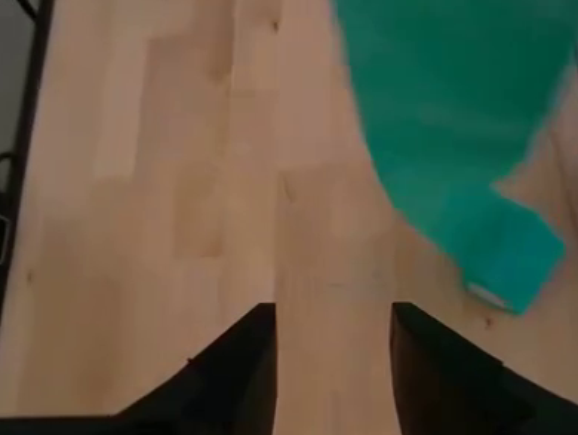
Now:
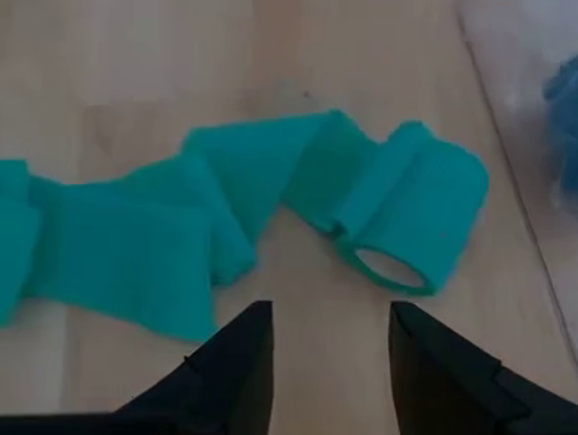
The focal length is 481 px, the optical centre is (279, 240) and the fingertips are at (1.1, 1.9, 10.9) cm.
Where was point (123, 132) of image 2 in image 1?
[304, 189]
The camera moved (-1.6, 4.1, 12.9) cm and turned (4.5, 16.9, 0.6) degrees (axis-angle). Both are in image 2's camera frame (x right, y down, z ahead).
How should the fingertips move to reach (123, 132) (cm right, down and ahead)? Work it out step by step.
Same point in image 1: (304, 189)
Lens distortion: small
Without the rotation = (304, 189) rotated by (-4.5, -16.9, -0.6) degrees = (160, 227)
Shift in y = 227 - 132 = 95 px
Pixels from centre = 227 - 240 = -13 px
Depth = (focal length * move down - pixels from centre * move ahead) / shift = (481 * 4.1 - (-13) * 12.9) / 95 = (1972.1 - (-167.7)) / 95 = 2139.8 / 95 = 22.5 cm
Right of the camera = (x - centre x) * depth / focal length = (123 - 279) * 22.5 / 481 = -7.3 cm
Down from the camera = (y - centre y) * depth / focal length = (132 - 240) * 22.5 / 481 = -5.1 cm
Offset = (right, down, depth) - fingertips = (-7.3, -5.1, 22.5) - (1.1, 1.9, 10.9) = (-8.4, -7.0, 11.6) cm
Would closing now pinch that exact spot? no
